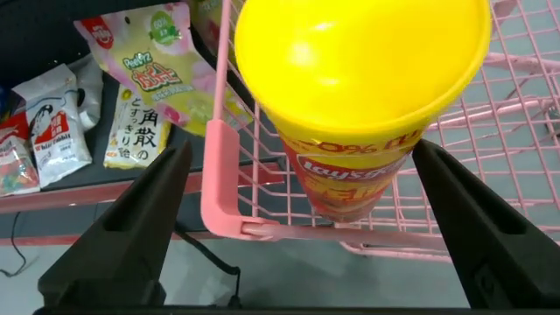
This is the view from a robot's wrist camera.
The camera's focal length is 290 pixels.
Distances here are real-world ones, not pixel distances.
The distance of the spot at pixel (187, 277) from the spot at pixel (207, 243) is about 119mm.
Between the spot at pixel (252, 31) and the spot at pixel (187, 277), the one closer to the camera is the spot at pixel (252, 31).
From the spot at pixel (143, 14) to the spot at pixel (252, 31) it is 287mm.
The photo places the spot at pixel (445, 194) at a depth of 99mm.
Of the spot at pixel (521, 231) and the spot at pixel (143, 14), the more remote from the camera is the spot at pixel (143, 14).
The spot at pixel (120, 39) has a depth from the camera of 340mm.
